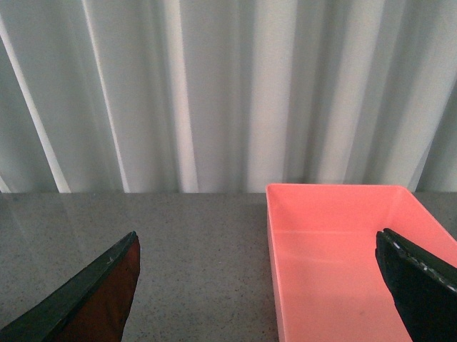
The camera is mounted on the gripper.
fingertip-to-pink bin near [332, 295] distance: 38.9 centimetres
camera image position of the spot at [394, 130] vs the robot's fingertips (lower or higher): higher
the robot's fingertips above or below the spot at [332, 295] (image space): above
